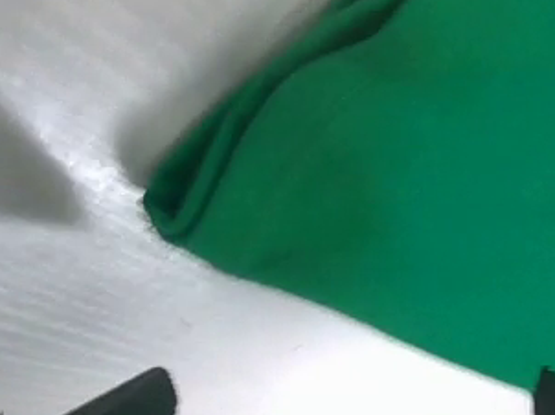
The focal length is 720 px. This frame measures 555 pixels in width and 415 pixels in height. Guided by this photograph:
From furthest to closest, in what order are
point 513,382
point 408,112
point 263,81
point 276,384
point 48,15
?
point 513,382, point 276,384, point 408,112, point 263,81, point 48,15

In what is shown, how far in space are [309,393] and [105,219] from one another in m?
0.109

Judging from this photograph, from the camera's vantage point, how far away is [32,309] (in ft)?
0.547

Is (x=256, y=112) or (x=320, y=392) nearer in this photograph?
(x=256, y=112)

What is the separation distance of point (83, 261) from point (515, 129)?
0.119 meters

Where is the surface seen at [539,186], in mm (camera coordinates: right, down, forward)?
(83, -7, 222)

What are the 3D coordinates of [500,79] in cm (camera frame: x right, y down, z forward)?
(5.7, -3.3, 18.3)

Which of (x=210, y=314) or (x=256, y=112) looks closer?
(x=256, y=112)

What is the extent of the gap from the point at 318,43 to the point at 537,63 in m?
0.068

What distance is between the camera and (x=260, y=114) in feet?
0.507

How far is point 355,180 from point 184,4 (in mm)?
62

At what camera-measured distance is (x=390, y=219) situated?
0.643 feet

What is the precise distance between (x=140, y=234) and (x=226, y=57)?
4.4cm

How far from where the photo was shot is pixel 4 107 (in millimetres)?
137

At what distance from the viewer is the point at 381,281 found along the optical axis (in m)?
0.213

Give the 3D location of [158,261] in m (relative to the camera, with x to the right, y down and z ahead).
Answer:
(-0.027, 0.013, 0.175)

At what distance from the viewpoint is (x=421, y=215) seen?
0.202 m

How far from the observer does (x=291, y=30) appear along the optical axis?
15.3 cm

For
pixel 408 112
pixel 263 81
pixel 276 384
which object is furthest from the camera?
pixel 276 384

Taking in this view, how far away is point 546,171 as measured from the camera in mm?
220

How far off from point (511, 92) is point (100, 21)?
10.6 centimetres

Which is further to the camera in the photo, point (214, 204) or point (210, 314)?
point (210, 314)

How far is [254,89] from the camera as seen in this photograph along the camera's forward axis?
0.505 feet
